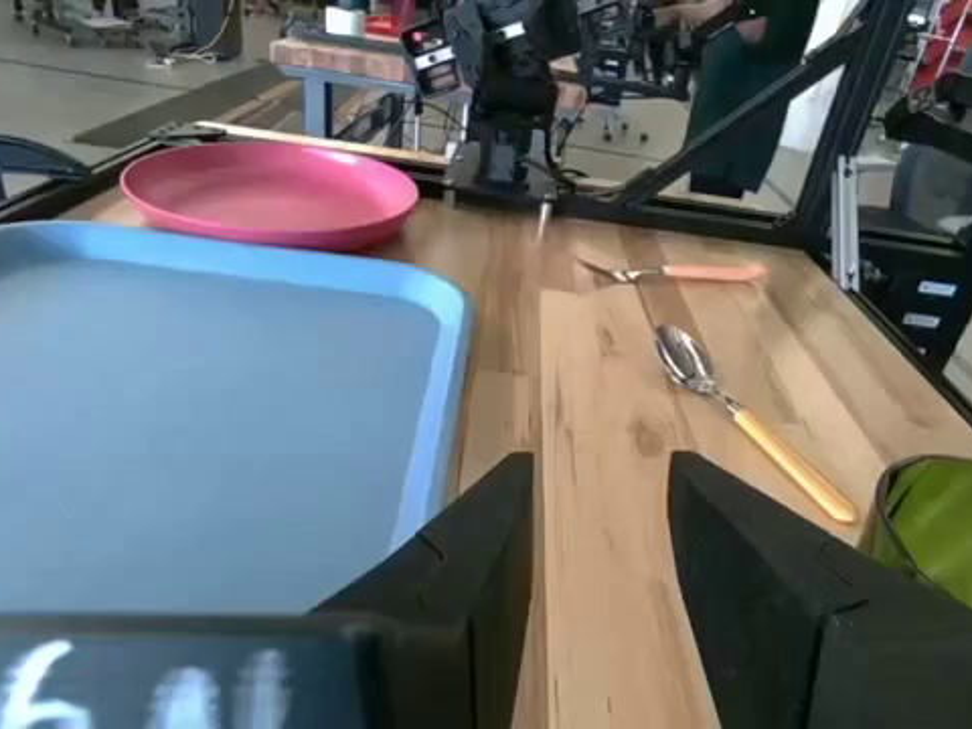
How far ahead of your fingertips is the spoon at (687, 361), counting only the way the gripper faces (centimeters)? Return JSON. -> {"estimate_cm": 35}
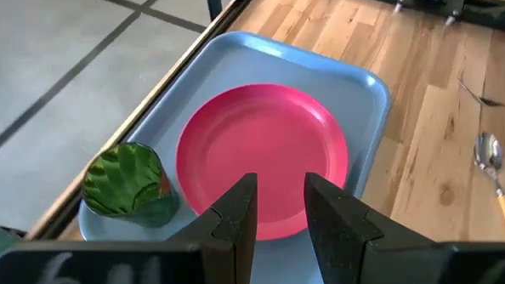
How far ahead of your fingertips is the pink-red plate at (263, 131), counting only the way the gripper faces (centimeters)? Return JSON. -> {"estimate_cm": 33}
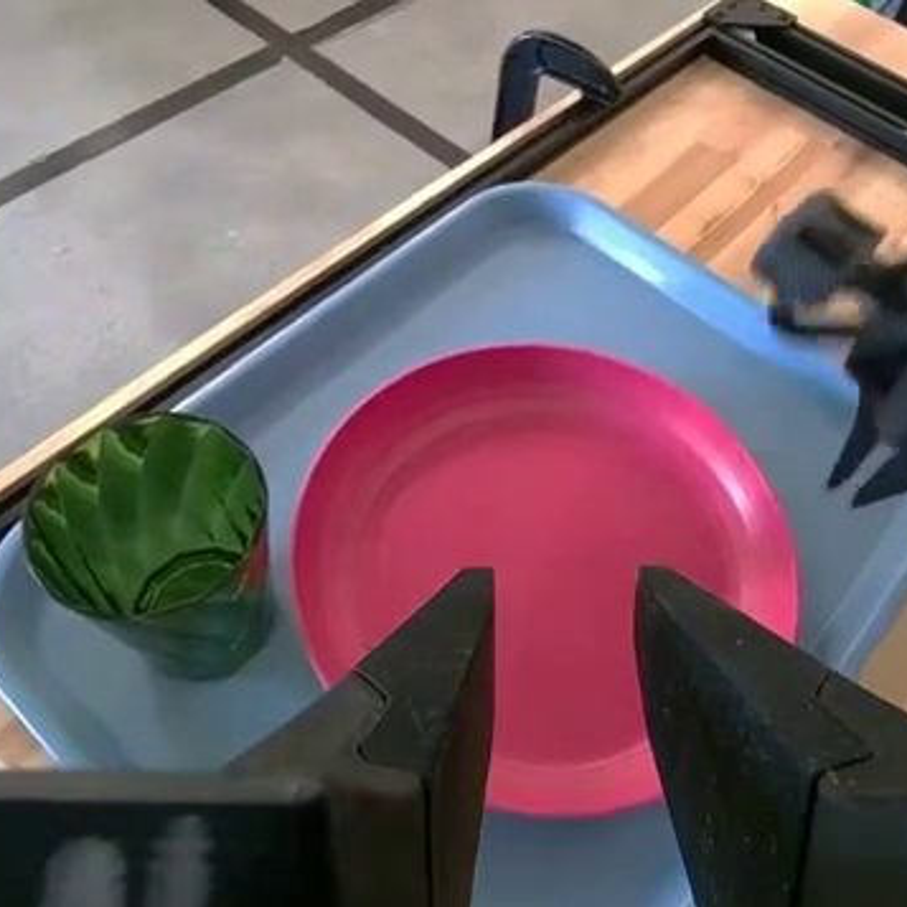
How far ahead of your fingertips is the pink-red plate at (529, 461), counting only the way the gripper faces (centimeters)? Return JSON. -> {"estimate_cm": 34}
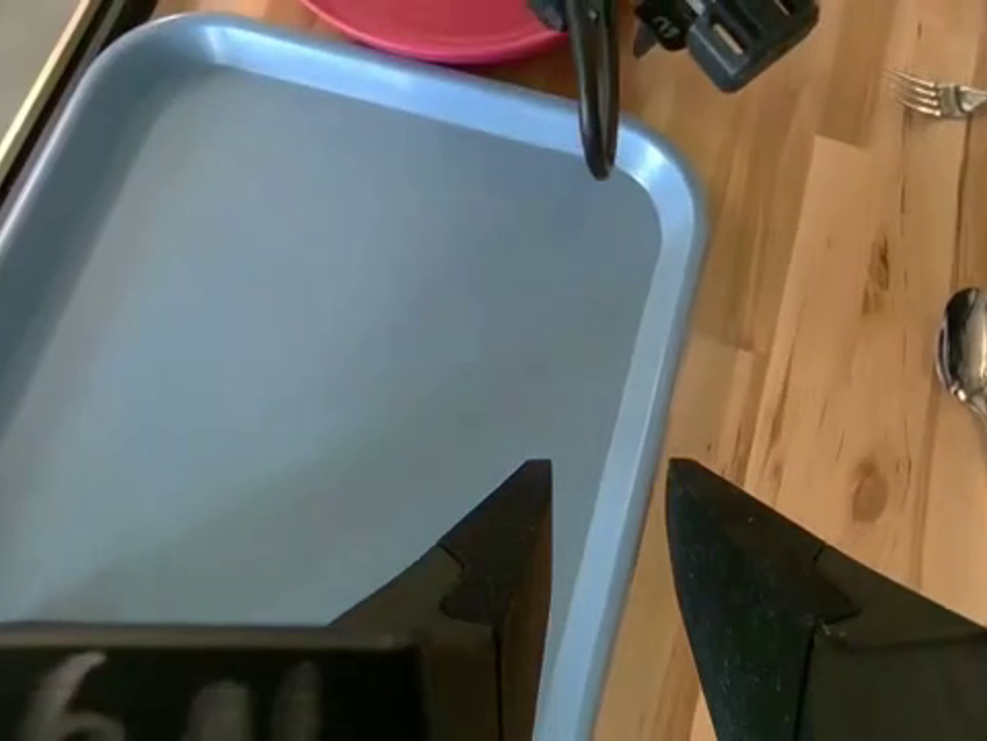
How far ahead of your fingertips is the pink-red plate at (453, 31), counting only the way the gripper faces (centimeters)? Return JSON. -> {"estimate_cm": 34}
